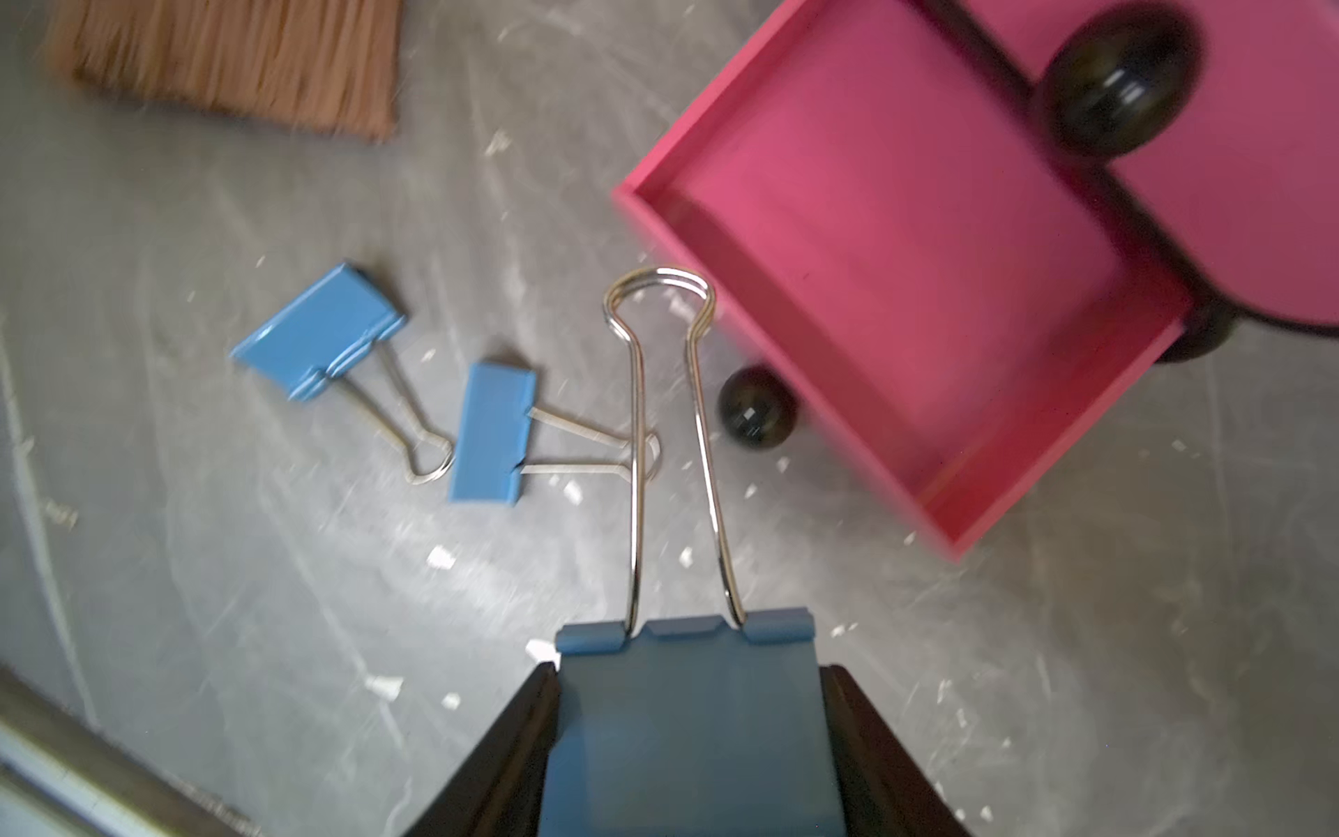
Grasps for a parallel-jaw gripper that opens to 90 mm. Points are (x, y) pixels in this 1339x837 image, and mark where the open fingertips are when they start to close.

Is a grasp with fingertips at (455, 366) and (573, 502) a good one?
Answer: No

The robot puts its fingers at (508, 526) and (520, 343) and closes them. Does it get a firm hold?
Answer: Yes

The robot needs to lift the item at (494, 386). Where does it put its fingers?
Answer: [[492, 520], [497, 347]]

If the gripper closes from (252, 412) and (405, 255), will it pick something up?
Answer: Yes

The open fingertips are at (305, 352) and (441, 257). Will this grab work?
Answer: No

